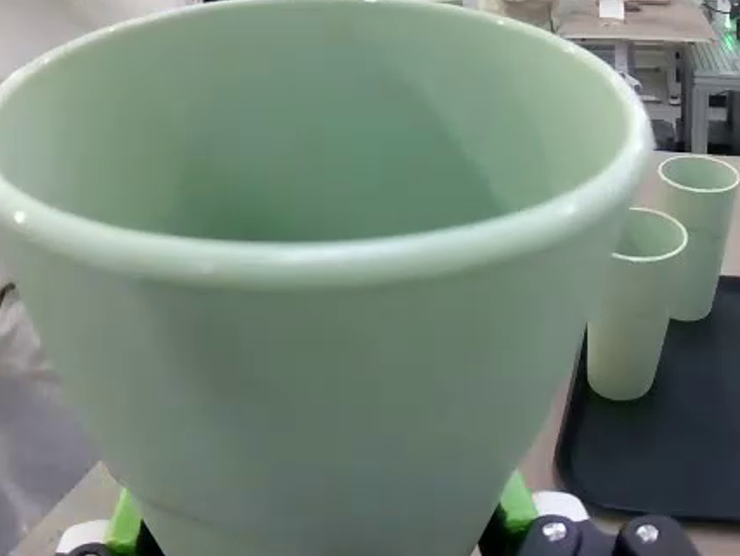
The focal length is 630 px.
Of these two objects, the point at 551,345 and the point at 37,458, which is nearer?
the point at 551,345

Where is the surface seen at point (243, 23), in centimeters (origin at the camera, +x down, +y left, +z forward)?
(-4.2, 2.0, 9.6)

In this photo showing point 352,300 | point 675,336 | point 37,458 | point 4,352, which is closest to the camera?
point 352,300

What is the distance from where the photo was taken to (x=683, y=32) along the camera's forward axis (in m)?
1.920

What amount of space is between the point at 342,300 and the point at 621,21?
2476 millimetres

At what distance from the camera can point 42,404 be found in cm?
200.5

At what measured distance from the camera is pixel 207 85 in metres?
0.097

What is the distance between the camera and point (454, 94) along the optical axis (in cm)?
9.8

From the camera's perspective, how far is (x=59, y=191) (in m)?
0.078

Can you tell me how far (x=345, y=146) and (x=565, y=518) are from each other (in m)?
0.075

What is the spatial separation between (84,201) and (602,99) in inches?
2.83

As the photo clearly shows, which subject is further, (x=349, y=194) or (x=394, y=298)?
(x=349, y=194)

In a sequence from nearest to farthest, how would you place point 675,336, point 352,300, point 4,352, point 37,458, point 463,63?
point 352,300
point 463,63
point 4,352
point 675,336
point 37,458

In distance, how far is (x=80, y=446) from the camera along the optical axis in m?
1.818

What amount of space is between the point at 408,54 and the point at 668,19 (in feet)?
8.238

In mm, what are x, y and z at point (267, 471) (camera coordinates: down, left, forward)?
(19, 10, 60)

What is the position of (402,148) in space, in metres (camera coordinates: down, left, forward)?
(-0.022, -0.006, 0.107)

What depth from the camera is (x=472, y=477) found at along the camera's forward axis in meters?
0.071

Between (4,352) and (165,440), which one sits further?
(4,352)

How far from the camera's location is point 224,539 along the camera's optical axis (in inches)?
2.88

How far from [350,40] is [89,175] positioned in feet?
0.157

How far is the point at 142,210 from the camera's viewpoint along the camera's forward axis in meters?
0.097

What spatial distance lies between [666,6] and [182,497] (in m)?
2.924
